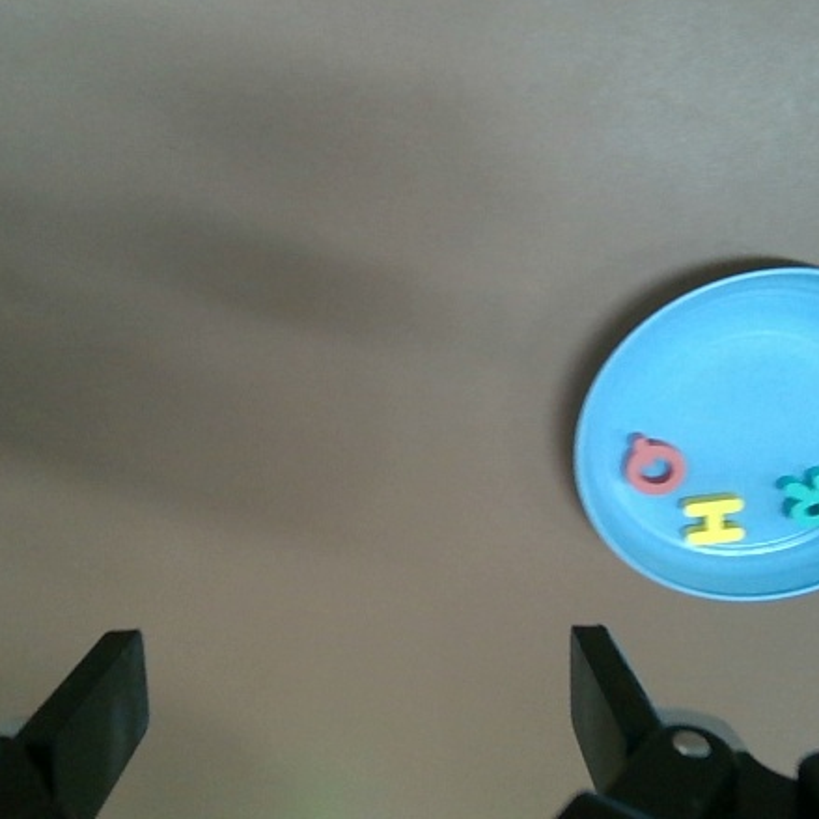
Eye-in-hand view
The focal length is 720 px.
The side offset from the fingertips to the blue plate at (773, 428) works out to 22 centimetres to the right.
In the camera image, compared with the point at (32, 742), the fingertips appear higher.
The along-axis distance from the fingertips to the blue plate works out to 23 centimetres.
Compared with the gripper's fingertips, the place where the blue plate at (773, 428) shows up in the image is higher.
